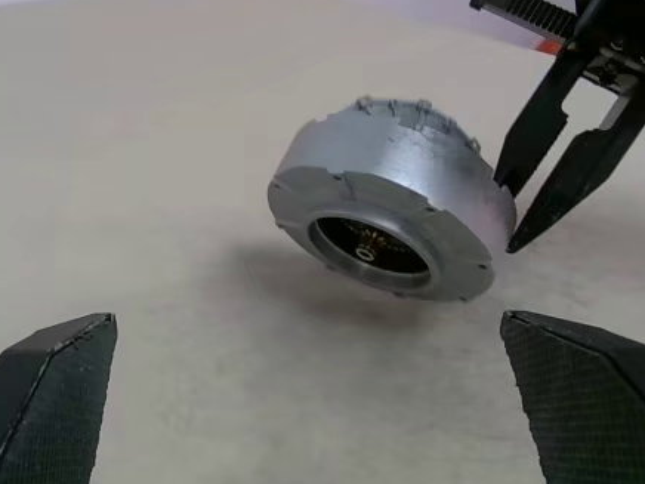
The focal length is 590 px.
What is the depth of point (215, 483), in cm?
17.4
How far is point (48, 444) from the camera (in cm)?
7.1
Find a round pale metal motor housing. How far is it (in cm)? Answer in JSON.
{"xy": [380, 188], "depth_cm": 18.9}
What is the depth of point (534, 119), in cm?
19.9
